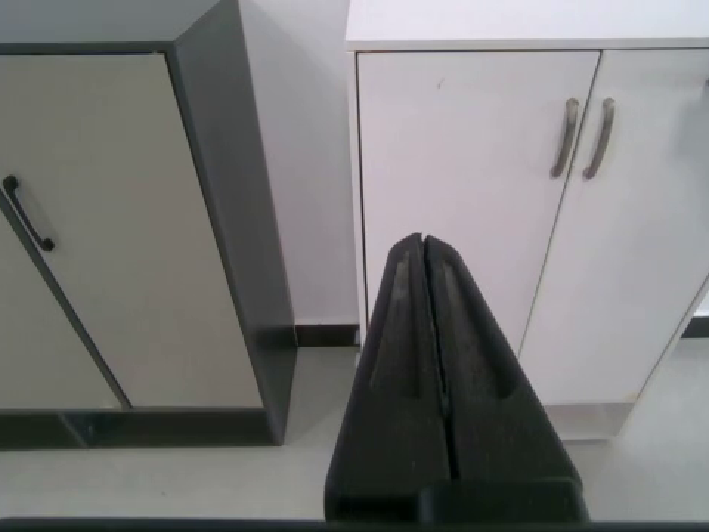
Taking depth into account, the point at 659,510 and the point at 284,331 are 79.7cm apart.
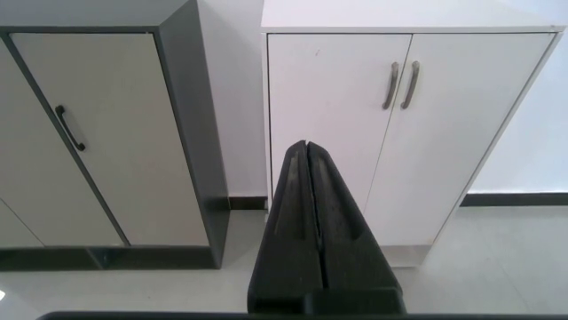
Taking depth into account, the point at 295,73 and the point at 137,300 are 84.8cm apart.
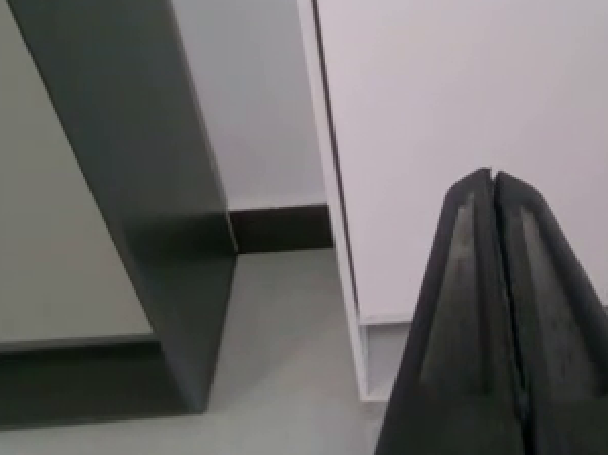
Taking depth into account, the point at 188,167 and the point at 426,5 are 40.4cm apart.
